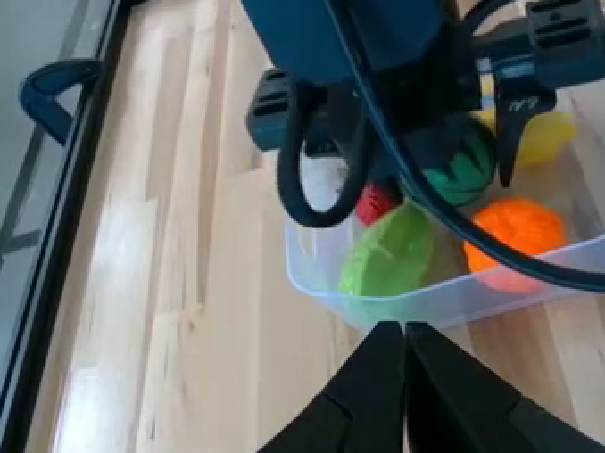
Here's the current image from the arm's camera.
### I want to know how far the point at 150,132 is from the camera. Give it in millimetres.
about 571 millimetres

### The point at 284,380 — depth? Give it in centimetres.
about 36.1 centimetres

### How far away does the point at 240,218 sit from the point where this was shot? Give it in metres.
about 0.457 metres

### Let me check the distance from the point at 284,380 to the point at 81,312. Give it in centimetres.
about 20.5 centimetres

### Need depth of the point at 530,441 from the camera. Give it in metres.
about 0.059 metres

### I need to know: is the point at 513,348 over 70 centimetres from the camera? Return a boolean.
false

